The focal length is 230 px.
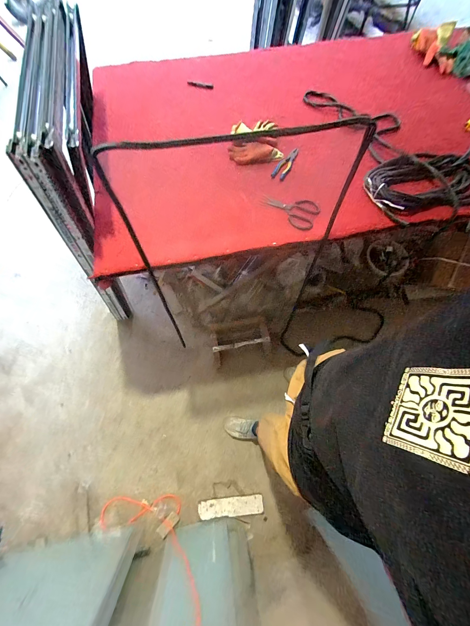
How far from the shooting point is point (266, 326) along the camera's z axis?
65.10 inches

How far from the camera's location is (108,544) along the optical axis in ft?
4.023

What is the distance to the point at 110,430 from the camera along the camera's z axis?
1.406 metres

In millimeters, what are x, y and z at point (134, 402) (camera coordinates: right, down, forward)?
(-628, 561, 1440)

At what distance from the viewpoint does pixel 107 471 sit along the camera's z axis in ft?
4.344

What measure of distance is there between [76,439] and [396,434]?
5.748 ft

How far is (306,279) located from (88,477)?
1.769 meters

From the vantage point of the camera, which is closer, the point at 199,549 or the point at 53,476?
the point at 199,549

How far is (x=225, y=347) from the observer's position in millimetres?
1489

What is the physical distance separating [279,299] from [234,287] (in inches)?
12.67

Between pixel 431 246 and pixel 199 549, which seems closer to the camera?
pixel 199 549

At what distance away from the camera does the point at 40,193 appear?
2.231ft

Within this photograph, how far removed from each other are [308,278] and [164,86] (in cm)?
131.1

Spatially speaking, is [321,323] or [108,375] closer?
[108,375]

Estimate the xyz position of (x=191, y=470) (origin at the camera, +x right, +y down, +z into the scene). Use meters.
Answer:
(-0.256, 0.923, 1.347)

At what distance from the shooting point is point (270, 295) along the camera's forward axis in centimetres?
159.2

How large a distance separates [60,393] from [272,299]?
1511mm

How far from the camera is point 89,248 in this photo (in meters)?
0.910

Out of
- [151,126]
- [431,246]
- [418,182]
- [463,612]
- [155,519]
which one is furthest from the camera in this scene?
[431,246]

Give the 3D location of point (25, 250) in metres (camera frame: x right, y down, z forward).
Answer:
(-1.666, -0.489, 1.835)

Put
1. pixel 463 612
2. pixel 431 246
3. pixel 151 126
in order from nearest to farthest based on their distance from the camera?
pixel 463 612 → pixel 151 126 → pixel 431 246

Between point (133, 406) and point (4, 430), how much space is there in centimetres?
78.4

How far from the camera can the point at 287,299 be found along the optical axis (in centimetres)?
159.9
